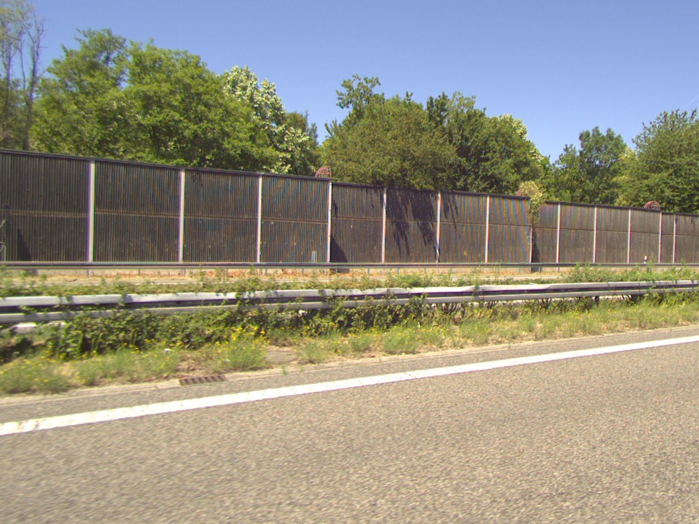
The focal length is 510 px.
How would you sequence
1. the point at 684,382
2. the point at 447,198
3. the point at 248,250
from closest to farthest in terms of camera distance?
the point at 684,382
the point at 248,250
the point at 447,198

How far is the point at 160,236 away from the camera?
86.3ft

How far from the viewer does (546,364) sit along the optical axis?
253 inches

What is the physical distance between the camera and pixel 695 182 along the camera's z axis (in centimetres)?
4829

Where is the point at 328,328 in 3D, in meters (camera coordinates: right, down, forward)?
(-0.33, 1.06, 8.46)

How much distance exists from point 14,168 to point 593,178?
6901cm

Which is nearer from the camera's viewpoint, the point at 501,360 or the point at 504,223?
the point at 501,360

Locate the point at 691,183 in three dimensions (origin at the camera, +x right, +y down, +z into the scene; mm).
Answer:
(35337, -7726, 49612)

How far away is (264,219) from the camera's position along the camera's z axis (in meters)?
28.4

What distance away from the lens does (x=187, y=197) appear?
87.9 feet

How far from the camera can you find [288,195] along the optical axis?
94.3 feet

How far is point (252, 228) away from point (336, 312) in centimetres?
2078

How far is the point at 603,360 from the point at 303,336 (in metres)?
4.31

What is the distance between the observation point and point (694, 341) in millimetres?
8084

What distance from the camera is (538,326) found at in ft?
28.6

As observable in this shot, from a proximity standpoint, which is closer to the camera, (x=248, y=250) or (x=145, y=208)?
(x=145, y=208)

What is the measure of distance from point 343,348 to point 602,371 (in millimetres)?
3453

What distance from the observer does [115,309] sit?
6824 millimetres

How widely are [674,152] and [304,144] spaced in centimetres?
3639

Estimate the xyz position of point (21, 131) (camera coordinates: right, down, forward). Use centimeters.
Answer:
(-1611, -619, 2616)

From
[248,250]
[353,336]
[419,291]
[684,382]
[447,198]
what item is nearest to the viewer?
[684,382]

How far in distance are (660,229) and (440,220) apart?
87.6ft

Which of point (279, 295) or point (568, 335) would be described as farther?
point (568, 335)
